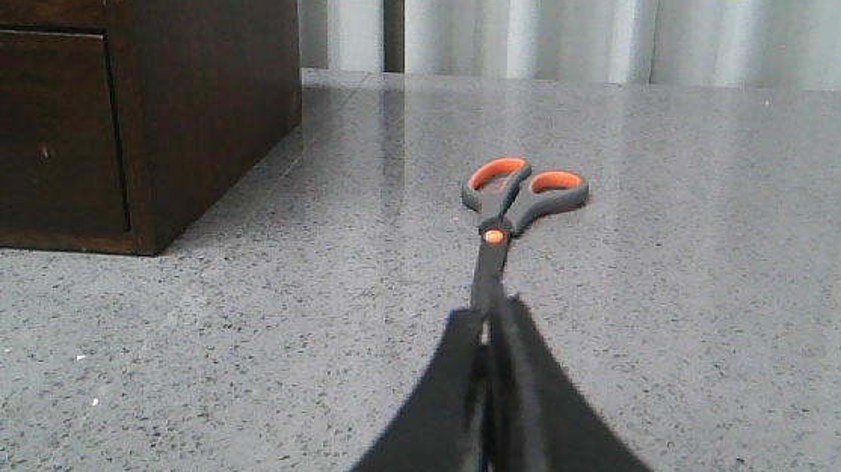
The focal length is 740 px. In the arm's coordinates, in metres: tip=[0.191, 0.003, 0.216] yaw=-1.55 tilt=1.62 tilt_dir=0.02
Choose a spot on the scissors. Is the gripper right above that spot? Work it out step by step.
Scissors: at (514, 199)
Where the gripper would land: below the picture
Error right in the picture ≈ 0.017 m
Error up in the picture ≈ 0.331 m
Picture right, in the arm's axes = (cos(yaw), sin(yaw)) = (cos(-1.55), sin(-1.55)) = (0.021, -1.000)
Picture up, in the arm's axes = (-sin(yaw), cos(yaw)) = (1.000, 0.021)
Move = error right * picture right + error up * picture up = 0.017 * (0.021, -1.000) + 0.331 * (1.000, 0.021) = (0.331, -0.010) m
Target = tip + move = (0.191, 0.003) + (0.331, -0.010) = (0.522, -0.007) m
Length of the move = sqrt(0.331^2 + (-0.010)^2) = 0.331 m
Lined up (within 0.02 m)? 0.331 >= 0.02, so no
